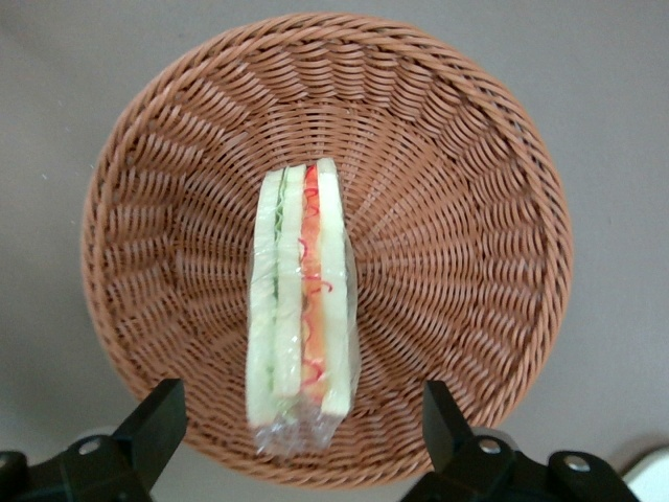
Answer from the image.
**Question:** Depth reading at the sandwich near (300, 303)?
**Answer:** 7.8 inches.

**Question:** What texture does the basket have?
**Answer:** Woven, like wicker

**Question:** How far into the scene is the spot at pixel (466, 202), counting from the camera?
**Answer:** 10.8 inches.

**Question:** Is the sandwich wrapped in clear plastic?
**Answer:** Yes, in clear plastic

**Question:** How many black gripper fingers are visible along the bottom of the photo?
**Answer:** There are two black gripper fingers.

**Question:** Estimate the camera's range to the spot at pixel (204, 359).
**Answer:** 11.6 inches.

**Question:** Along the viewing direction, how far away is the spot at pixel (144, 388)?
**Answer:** 10.3 inches.

